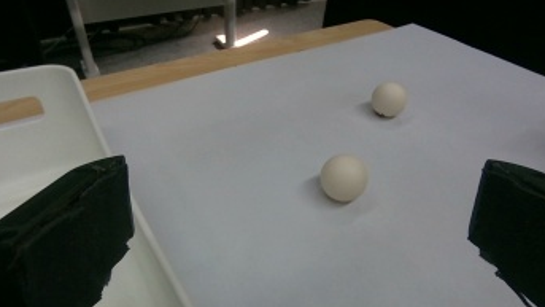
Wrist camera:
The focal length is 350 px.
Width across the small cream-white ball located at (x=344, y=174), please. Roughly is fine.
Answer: The small cream-white ball located at (x=344, y=174): about 0.04 metres.
